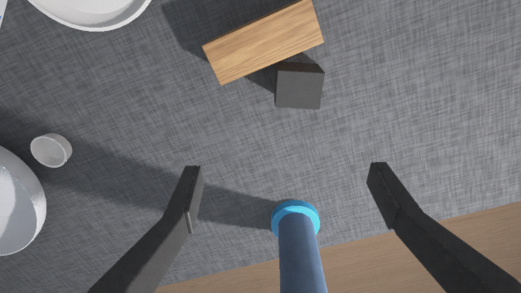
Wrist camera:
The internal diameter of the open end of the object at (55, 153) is 2.0 in.
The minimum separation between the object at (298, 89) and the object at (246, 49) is 0.5 in.
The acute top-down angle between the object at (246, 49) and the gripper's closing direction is 22°.
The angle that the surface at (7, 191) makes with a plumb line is 90°.
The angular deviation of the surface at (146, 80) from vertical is 90°.
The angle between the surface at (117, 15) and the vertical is 63°.
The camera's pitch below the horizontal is 64°.
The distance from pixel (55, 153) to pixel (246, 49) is 15.4 in.
